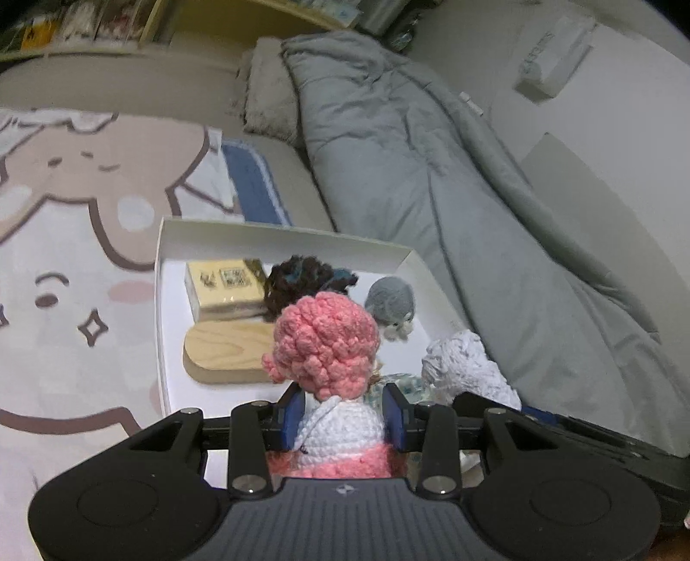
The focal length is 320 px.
| the point at [287, 46] observed depth | 56.7 centimetres. |
| camera range to the point at [409, 211] | 45.4 centimetres. |
| the point at [385, 77] z-depth | 66.5 centimetres. |
| the point at [268, 202] ↔ the point at [287, 46] distance | 51.0 centimetres. |
| estimated 3D distance, the point at [132, 247] to the point at [453, 81] | 122.8 centimetres. |
